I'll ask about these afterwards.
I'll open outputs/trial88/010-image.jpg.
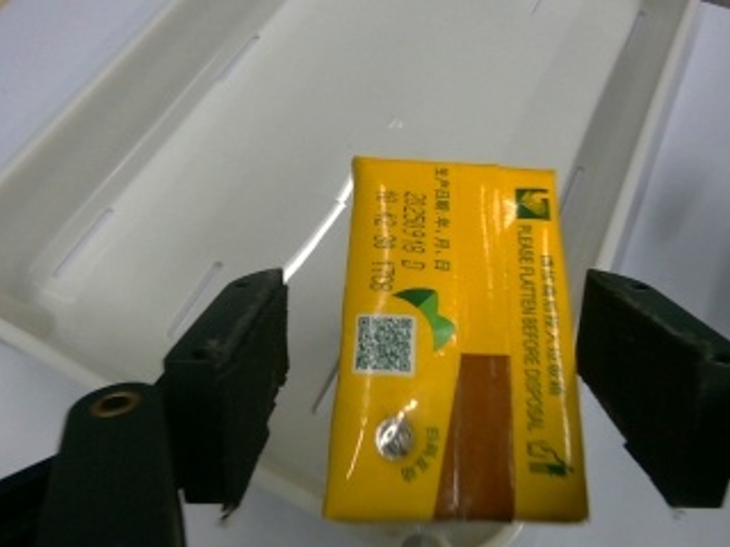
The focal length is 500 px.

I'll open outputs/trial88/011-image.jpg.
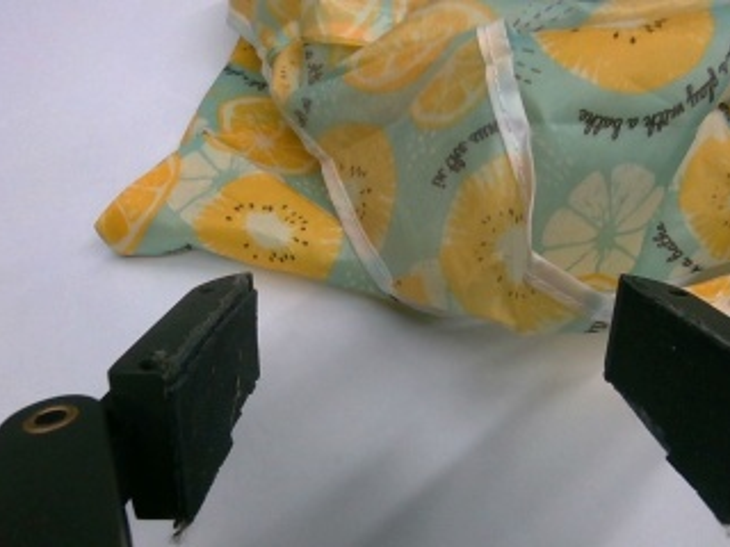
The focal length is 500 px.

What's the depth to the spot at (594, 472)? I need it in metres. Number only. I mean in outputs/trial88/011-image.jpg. 0.137
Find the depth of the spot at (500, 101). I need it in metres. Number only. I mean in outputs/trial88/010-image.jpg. 0.241
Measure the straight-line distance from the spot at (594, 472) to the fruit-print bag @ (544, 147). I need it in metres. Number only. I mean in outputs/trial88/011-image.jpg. 0.093
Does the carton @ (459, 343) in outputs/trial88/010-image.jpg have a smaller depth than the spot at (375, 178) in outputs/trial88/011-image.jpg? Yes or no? Yes
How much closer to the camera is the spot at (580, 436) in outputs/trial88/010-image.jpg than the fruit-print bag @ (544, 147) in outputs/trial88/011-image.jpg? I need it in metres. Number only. 0.050
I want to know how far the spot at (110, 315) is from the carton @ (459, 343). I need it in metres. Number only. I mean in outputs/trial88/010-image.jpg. 0.165
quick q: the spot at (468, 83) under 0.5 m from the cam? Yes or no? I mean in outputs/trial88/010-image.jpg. Yes
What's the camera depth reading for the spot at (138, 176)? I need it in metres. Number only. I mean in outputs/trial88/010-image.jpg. 0.226
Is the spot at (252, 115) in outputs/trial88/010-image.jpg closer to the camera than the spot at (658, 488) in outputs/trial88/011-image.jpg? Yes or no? No
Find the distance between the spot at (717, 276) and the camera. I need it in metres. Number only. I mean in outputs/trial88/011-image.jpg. 0.158
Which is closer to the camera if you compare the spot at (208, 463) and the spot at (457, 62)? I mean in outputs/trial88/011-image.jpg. spot at (208, 463)
